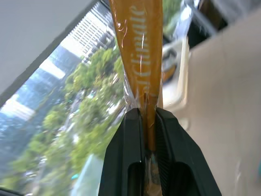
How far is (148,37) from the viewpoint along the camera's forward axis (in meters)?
0.09

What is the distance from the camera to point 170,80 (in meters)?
0.58

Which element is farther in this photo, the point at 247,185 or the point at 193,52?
the point at 193,52

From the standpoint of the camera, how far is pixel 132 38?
9.0 cm

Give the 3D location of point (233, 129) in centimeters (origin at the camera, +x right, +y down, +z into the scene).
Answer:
(23.2, 7.0, 36.0)

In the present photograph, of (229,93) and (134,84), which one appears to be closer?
(134,84)

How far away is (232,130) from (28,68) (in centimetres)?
77.6

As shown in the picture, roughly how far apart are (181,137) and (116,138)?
1.12 inches

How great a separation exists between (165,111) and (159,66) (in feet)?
0.08

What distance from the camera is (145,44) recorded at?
89mm

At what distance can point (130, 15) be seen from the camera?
0.09 m

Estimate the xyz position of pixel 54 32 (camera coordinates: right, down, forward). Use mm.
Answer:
(-359, -313, 750)

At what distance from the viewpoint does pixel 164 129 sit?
2.87 inches

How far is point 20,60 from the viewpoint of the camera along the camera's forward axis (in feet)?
2.19

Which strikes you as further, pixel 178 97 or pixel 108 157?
pixel 178 97

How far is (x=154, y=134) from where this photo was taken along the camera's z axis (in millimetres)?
89

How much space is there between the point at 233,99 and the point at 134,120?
16.33 inches
